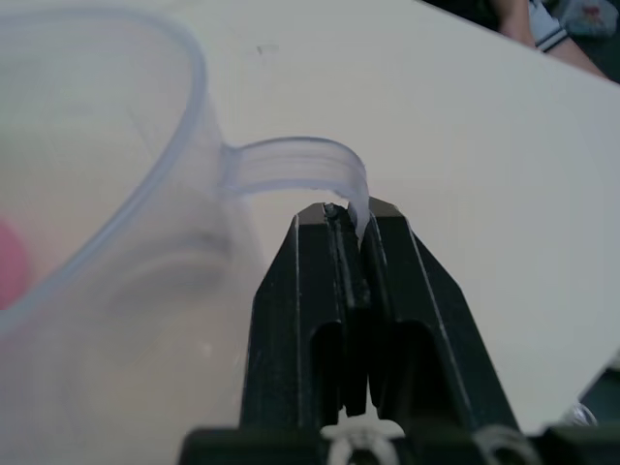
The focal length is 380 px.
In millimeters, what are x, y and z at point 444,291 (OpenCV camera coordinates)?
(23, 10, 64)

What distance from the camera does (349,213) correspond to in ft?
0.26

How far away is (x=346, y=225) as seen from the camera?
0.07 m

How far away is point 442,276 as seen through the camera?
0.215ft

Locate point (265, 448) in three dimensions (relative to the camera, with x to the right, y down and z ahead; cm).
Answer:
(-0.6, 3.0, 5.3)

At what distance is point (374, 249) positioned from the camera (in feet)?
0.22

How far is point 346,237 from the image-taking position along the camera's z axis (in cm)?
7.2

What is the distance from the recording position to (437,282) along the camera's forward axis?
6.5 centimetres

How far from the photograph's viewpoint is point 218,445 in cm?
5.3

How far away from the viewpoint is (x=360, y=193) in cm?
7.7

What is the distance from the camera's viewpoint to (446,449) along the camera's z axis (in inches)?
2.12
